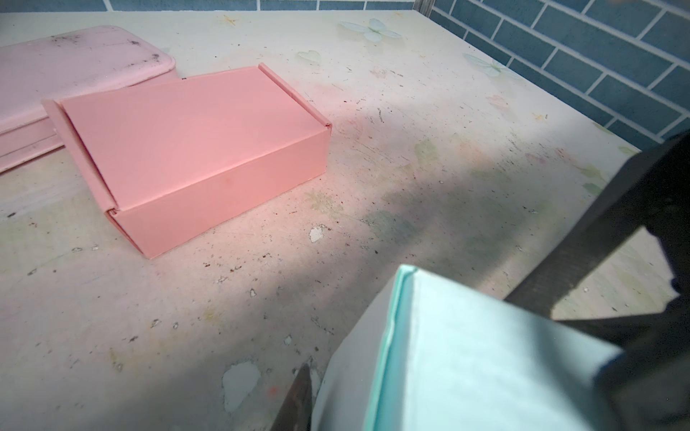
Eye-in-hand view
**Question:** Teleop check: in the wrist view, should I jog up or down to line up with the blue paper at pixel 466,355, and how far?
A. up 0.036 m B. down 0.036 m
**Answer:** A. up 0.036 m

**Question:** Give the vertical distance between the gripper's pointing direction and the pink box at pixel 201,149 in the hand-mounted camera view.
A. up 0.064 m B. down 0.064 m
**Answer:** A. up 0.064 m

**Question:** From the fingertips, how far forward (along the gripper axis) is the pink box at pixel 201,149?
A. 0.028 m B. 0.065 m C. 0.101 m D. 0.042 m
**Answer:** C. 0.101 m

